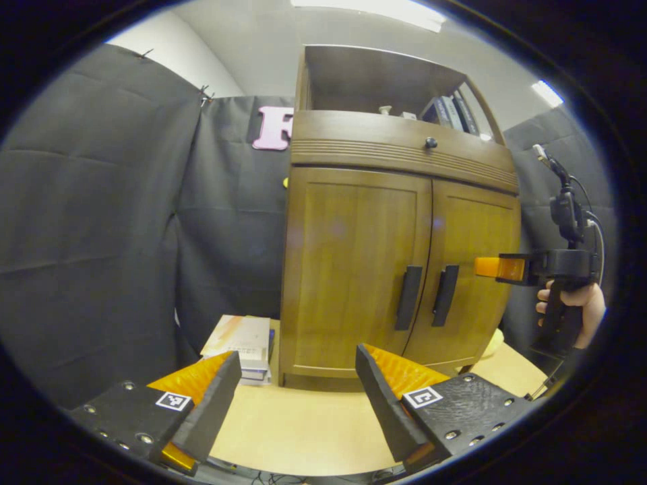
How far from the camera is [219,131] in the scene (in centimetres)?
113.7

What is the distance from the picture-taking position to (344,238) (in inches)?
14.97

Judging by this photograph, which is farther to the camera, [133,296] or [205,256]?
[205,256]

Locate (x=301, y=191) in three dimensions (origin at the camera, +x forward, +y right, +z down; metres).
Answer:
(0.373, -0.037, -0.103)

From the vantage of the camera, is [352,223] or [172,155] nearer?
[352,223]

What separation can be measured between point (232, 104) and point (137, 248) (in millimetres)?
1256

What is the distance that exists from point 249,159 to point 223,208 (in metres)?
0.380

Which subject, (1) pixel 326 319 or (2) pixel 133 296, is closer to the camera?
(1) pixel 326 319

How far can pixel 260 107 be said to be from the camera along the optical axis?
3.744ft

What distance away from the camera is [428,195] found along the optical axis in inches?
14.65

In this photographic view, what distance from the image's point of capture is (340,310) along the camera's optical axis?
1.294ft

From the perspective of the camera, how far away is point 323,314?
39.5 centimetres

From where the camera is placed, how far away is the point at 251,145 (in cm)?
116.3

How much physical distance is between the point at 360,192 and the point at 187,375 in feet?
1.234

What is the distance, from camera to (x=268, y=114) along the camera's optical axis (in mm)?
1168

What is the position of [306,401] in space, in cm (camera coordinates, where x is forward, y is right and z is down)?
(37.9, -2.2, 43.0)

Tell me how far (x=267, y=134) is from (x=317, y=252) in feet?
3.882

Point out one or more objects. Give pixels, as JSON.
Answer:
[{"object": "pale tabletop", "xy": [295, 431]}]
